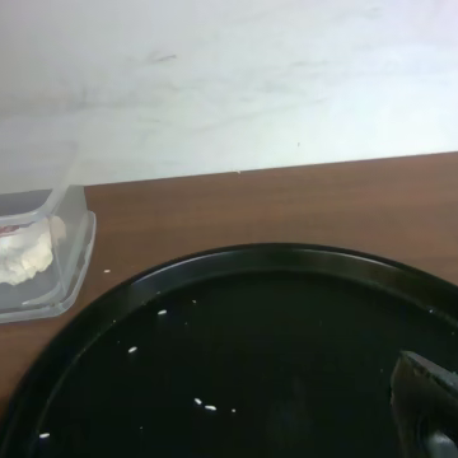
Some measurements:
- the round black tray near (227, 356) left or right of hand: right
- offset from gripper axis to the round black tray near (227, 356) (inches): right: 1.0, down: 5.9
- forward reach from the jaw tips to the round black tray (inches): 6.5
